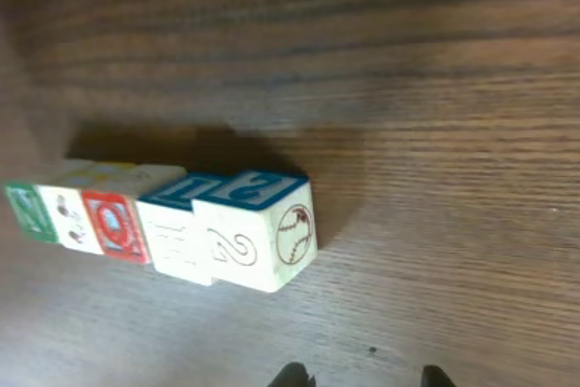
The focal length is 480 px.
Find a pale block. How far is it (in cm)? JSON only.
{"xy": [254, 219], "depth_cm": 14.9}
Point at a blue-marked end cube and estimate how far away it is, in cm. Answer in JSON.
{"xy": [179, 198], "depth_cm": 17.3}
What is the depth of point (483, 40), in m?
0.12
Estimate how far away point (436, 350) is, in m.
0.18
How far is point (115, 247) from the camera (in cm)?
19.4
